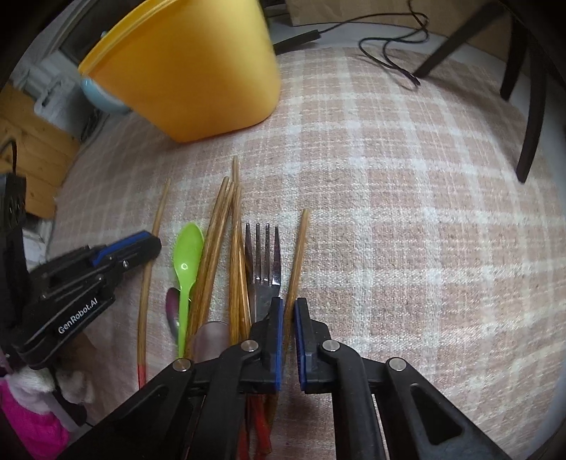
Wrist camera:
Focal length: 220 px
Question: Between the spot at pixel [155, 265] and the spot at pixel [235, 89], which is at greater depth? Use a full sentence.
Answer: Comparing the spot at pixel [235, 89] and the spot at pixel [155, 265], the more distant object is the spot at pixel [155, 265].

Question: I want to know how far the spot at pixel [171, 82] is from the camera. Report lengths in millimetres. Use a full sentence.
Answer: The spot at pixel [171, 82] lies at roughly 105 millimeters from the camera.

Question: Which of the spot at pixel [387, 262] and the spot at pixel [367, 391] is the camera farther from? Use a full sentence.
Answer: In this photo, of the spot at pixel [387, 262] and the spot at pixel [367, 391], the more distant one is the spot at pixel [387, 262].

